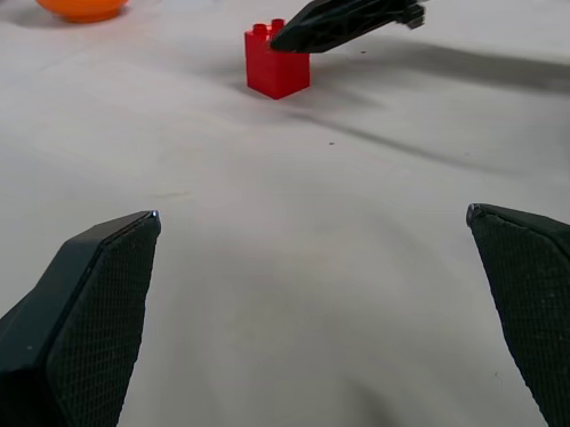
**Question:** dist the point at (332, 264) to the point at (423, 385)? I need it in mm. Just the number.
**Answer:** 59

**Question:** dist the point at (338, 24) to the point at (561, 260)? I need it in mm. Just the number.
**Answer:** 206

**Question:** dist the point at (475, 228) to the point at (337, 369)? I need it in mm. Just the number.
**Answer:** 68

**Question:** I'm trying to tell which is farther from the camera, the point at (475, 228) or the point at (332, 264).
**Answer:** point at (332, 264)

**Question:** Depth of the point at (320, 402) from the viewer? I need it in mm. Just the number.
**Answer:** 136

